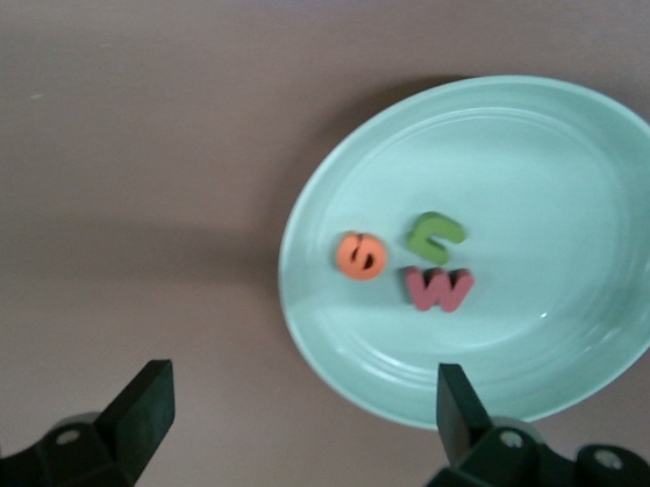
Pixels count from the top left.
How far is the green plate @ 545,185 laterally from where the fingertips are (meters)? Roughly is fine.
About 0.11 m right.
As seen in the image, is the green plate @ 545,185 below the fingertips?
No.
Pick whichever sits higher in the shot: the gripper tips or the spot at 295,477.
In the shot, the gripper tips appear higher than the spot at 295,477.
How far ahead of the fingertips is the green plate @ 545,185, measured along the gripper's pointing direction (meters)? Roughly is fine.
Approx. 0.07 m.
